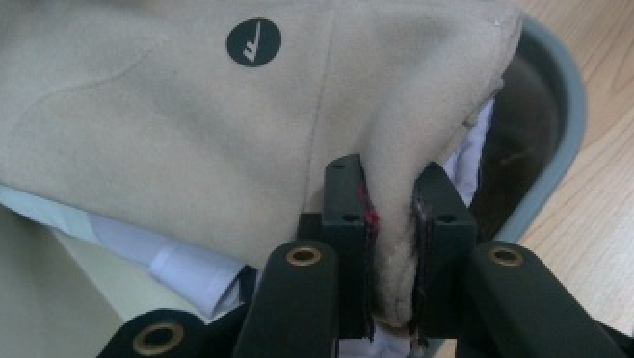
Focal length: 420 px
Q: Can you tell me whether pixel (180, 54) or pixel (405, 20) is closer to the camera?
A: Pixel (405, 20).
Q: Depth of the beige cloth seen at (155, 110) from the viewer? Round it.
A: Roughly 12 cm.
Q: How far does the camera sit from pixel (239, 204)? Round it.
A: Roughly 11 cm.
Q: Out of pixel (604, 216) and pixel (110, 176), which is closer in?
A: Pixel (110, 176).
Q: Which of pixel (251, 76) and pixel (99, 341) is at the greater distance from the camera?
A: Pixel (99, 341).
